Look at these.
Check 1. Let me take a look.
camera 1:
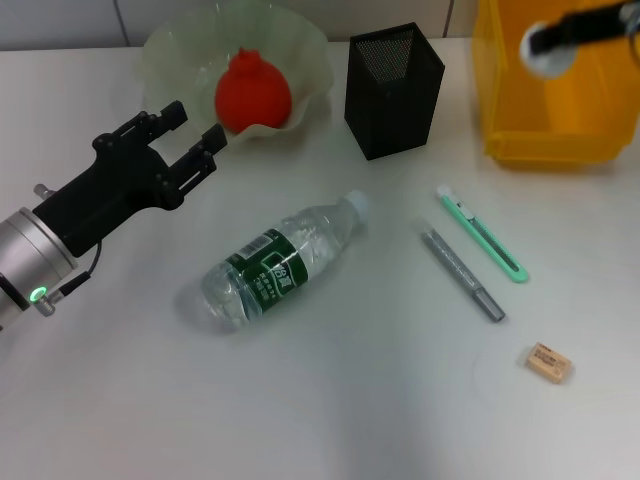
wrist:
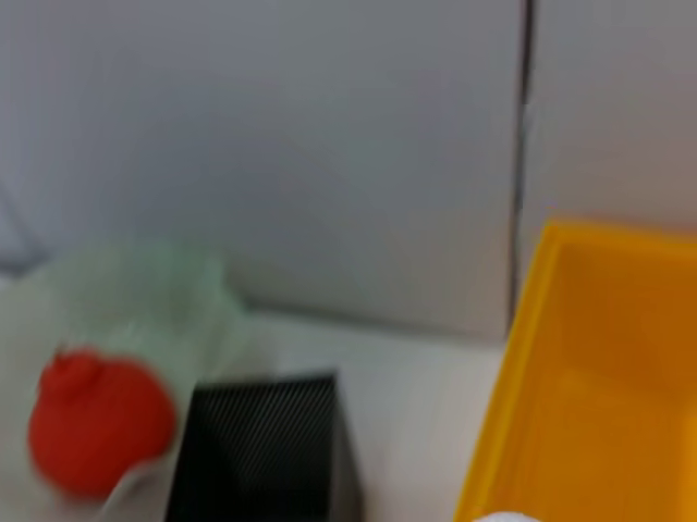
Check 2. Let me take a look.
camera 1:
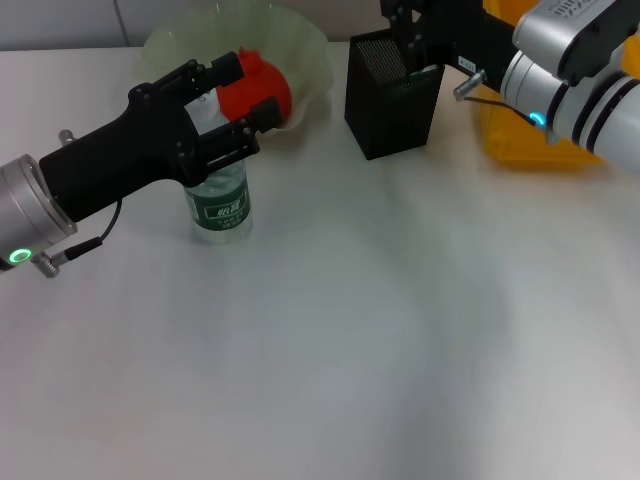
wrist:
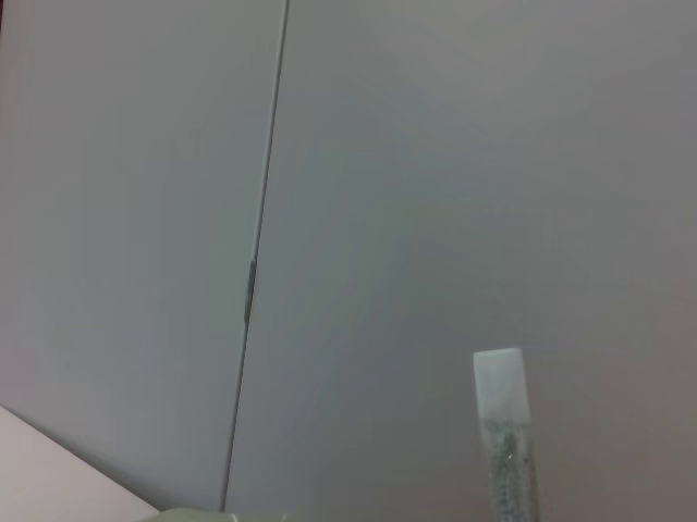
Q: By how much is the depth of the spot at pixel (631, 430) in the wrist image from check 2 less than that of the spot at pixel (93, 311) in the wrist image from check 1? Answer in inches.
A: 7.3
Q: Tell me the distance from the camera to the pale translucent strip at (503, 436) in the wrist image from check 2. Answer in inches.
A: 14.0
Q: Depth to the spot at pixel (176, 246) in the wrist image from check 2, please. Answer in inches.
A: 21.2
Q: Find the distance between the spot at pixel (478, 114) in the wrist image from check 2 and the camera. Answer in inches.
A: 14.6
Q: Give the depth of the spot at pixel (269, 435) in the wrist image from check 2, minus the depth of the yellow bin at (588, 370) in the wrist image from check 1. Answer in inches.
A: 2.5
